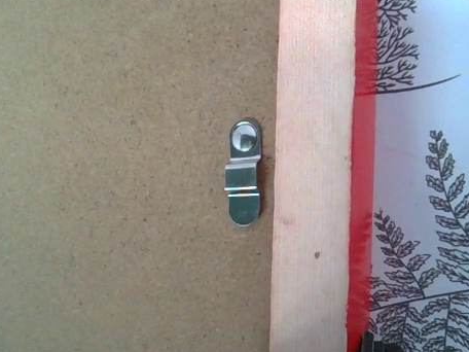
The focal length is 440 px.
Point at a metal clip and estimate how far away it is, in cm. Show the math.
Location: (245, 136)
Opposite edges: (242, 225), (244, 118)
Size in the image = √((244 − 242)² + (225 − 118)²) = 107 px
Physical size ≈ 2.4 cm
Distance from the camera = focal length × physical size ÷ size in the image = 440 × 2.4 ÷ 107 = 9.9 cm
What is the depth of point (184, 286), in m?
0.102
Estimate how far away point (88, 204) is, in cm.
11.1
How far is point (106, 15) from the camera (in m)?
0.113
